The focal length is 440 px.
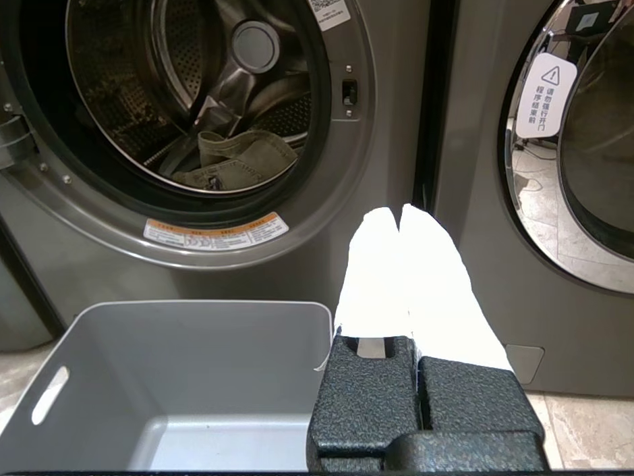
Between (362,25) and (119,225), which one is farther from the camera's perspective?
(119,225)

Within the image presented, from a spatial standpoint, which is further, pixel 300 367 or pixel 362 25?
pixel 300 367

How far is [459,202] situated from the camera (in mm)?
634

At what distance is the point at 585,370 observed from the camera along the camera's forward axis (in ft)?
2.565

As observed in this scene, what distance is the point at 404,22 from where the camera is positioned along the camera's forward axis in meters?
0.527

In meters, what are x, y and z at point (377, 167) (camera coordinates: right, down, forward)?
(0.090, -0.104, 0.640)

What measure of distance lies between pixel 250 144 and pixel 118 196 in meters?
0.240

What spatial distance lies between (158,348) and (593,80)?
2.449 ft

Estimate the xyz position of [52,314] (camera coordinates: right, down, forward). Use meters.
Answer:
(-0.560, 0.164, 0.991)

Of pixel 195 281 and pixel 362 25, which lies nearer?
pixel 362 25

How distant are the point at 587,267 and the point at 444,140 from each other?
0.299m

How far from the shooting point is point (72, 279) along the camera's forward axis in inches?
32.77

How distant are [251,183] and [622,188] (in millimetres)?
608

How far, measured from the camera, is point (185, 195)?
830mm

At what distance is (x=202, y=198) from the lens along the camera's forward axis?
82.3cm

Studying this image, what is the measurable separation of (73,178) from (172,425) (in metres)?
0.479

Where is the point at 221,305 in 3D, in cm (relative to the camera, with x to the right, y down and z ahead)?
(-14.6, 10.4, 69.7)

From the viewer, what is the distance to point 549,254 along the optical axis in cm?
63.0

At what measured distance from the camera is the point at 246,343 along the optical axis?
2.430 ft

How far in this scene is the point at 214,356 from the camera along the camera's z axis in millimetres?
762

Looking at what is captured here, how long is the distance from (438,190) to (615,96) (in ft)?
0.837
